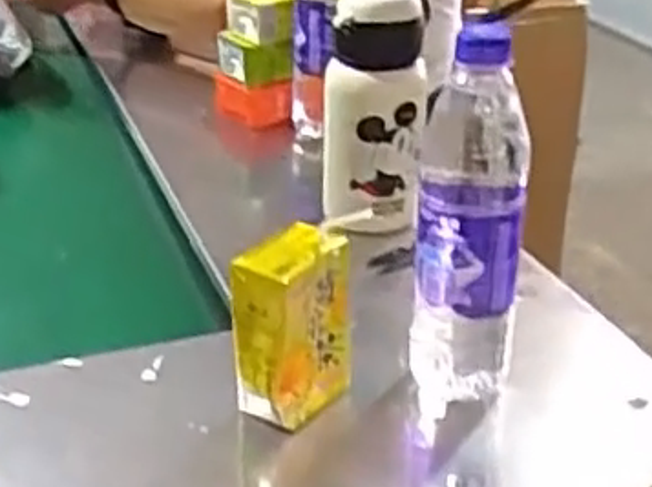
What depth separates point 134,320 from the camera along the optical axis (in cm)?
83.5

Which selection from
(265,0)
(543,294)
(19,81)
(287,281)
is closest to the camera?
(287,281)

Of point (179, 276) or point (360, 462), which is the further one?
point (179, 276)

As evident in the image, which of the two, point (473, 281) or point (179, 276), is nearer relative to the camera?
point (473, 281)

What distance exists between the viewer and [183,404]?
0.68 m

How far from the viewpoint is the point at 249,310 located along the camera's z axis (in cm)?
62.9

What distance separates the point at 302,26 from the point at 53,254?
0.32 m

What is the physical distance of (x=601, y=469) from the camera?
2.068ft

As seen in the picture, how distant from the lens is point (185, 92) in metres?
1.30

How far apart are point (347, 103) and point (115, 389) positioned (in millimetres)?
299

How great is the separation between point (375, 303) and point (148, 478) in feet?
1.04

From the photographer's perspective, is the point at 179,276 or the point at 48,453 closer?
the point at 48,453

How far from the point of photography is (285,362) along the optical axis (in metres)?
0.63

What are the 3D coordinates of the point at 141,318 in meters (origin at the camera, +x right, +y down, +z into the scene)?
(-0.145, 0.059, 0.833)

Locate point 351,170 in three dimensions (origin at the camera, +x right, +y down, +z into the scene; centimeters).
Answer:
(2.0, -5.9, 88.3)

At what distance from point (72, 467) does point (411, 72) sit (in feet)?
1.33

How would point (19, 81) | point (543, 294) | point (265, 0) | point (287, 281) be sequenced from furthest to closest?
point (19, 81)
point (265, 0)
point (543, 294)
point (287, 281)

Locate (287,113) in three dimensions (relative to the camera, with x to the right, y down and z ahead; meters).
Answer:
(-0.039, -0.130, 1.097)

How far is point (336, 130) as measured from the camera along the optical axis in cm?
87.6

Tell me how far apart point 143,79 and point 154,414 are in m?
0.76

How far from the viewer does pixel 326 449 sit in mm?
637

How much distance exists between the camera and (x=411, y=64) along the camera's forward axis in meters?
0.85

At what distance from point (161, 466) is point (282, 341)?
0.368 feet
